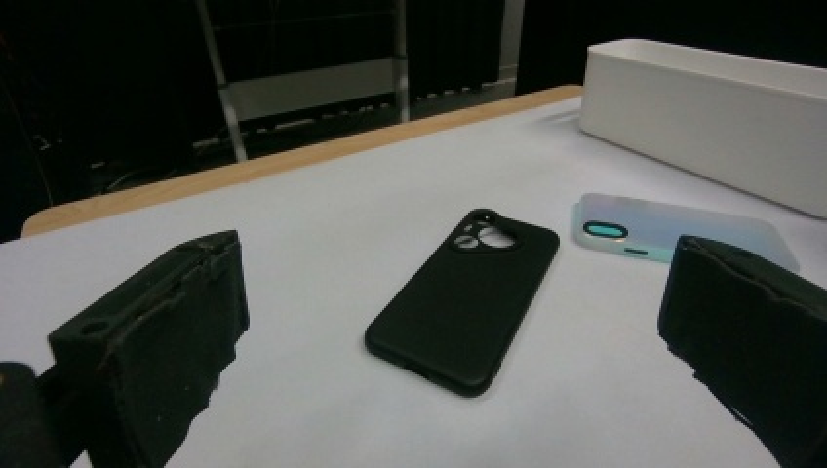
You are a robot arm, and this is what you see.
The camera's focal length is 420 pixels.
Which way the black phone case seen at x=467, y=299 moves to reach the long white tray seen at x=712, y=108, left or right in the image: right.
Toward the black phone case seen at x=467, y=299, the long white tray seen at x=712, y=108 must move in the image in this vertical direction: down.
